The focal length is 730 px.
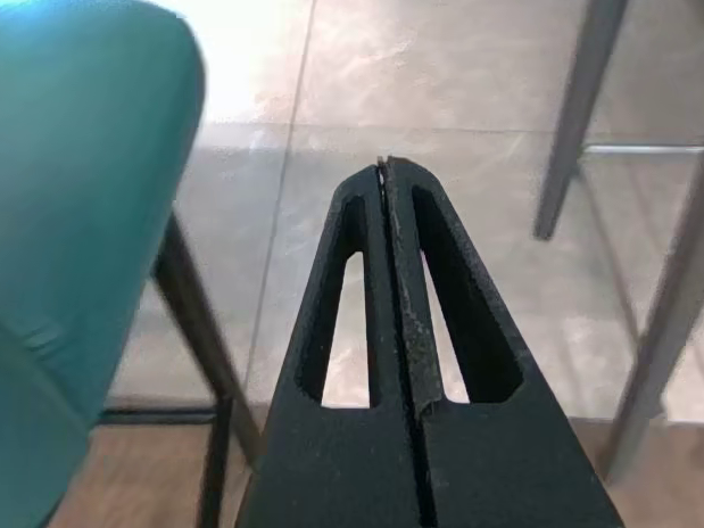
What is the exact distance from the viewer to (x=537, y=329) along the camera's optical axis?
105.6 cm

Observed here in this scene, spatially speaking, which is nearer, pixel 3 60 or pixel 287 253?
pixel 3 60

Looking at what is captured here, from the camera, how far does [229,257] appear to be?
1146 millimetres

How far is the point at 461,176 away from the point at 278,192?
0.324 meters

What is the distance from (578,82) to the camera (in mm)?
968

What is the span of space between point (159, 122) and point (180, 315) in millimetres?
267

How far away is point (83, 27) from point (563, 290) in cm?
85.2

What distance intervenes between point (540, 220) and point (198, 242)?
0.544m

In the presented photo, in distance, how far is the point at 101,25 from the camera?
1.385 ft

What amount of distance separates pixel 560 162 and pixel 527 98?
42.8cm

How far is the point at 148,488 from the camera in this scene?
89.1cm

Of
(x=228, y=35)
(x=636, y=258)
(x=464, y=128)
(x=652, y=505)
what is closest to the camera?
(x=652, y=505)

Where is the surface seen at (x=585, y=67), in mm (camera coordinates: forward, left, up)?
(949, -303, 257)

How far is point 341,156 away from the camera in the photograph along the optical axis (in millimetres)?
1327

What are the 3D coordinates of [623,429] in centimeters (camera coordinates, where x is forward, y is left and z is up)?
(82.8, -29.7, -17.9)

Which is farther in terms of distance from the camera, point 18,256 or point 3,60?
point 3,60

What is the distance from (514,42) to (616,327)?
797 millimetres

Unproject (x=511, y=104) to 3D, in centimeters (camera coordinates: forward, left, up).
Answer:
(143.6, -31.3, 31.7)

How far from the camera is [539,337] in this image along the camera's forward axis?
1.046m

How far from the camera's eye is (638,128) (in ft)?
4.534

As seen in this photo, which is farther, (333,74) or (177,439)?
(333,74)

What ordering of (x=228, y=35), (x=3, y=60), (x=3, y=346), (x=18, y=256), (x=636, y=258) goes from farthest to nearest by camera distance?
1. (x=228, y=35)
2. (x=636, y=258)
3. (x=3, y=60)
4. (x=18, y=256)
5. (x=3, y=346)

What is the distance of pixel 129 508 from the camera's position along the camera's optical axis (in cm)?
87.4
